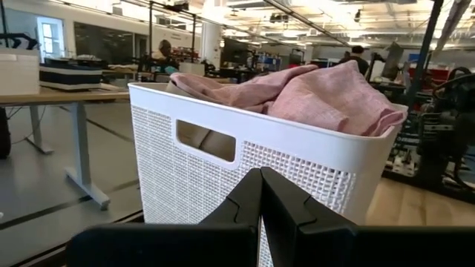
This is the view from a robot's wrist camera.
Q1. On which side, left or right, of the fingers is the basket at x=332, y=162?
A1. Right.

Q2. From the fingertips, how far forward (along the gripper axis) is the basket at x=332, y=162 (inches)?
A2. 1.9 in.

